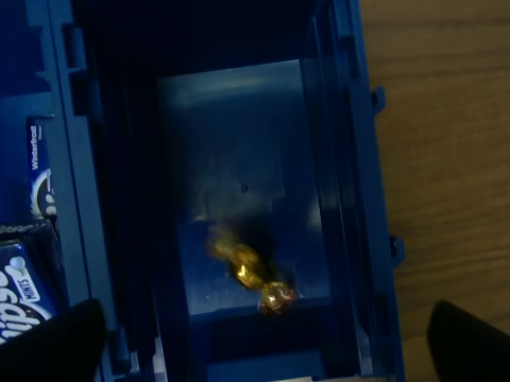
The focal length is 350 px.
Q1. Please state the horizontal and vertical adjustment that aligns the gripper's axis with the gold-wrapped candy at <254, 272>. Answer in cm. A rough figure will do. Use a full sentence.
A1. In gripper coordinates, pointing the fingers straight at the gold-wrapped candy at <254, 272> calls for a shift of 1 cm left and 5 cm down.

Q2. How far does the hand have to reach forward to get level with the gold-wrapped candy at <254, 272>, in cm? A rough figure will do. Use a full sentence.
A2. Moving straight along its axis, the tool tip reaches the level of the gold-wrapped candy at <254, 272> after 7 cm.

